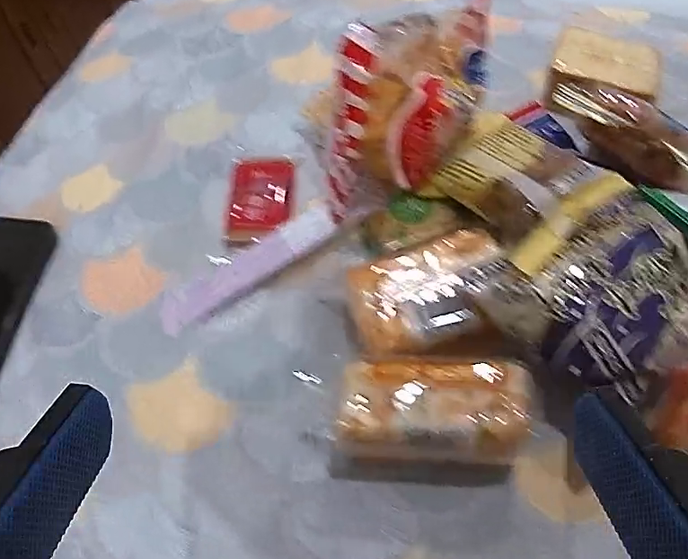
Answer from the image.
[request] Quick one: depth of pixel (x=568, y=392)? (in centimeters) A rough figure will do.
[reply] About 24 cm
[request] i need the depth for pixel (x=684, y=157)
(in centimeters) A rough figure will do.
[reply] About 24 cm
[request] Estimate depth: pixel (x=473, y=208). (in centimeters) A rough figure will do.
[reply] About 26 cm
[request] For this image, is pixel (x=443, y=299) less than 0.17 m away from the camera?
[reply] Nope
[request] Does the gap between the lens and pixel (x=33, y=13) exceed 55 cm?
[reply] Yep
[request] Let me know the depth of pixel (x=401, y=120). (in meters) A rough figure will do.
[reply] About 0.24 m
